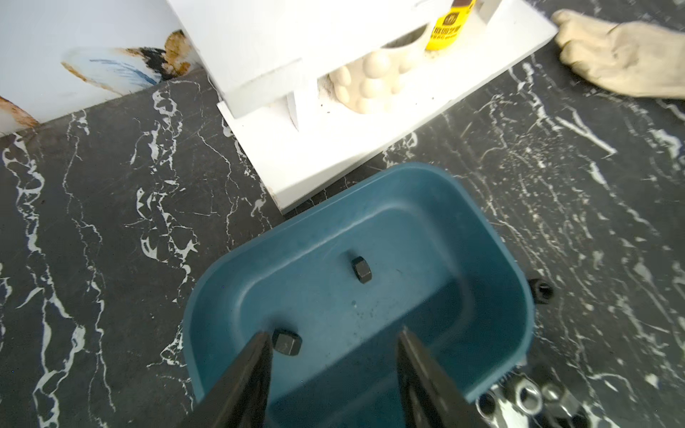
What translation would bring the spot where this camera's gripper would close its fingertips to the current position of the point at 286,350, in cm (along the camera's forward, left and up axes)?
(10.9, 4.2, -6.3)

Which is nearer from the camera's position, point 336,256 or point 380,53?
point 380,53

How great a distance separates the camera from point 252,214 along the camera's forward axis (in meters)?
0.261

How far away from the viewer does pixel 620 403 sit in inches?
8.71

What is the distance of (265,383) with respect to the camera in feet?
0.277

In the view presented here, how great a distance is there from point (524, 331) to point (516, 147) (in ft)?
0.719

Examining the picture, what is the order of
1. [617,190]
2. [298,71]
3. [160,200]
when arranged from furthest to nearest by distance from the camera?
1. [617,190]
2. [160,200]
3. [298,71]

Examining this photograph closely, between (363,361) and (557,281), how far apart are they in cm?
21.9

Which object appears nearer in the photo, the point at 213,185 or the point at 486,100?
the point at 213,185

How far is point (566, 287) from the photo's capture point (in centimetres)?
25.1

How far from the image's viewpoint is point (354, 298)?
237mm

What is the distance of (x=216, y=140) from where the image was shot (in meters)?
0.287

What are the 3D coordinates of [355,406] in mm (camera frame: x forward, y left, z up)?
(208, -17, -162)

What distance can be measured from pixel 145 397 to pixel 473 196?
37.0 centimetres

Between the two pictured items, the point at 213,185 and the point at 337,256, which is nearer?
the point at 337,256

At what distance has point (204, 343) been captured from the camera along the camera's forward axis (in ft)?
0.585

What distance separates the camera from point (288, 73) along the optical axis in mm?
122

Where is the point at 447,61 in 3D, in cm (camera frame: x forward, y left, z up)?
(32.2, -15.0, 18.3)

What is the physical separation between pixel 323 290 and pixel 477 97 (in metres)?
0.310

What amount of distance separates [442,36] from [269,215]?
0.974ft

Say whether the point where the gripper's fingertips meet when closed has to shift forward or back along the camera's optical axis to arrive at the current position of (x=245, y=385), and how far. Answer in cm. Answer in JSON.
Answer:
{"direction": "back", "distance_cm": 2.8}

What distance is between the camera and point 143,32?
282 mm

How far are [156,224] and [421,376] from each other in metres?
0.281

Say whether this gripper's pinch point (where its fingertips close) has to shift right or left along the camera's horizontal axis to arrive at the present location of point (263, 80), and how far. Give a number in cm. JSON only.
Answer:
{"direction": "left", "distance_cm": 3.5}

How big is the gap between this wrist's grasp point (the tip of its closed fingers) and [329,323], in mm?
144

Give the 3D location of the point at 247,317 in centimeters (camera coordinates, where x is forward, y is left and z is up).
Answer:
(22.7, 8.3, -9.8)

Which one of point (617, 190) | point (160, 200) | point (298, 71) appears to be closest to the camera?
point (298, 71)
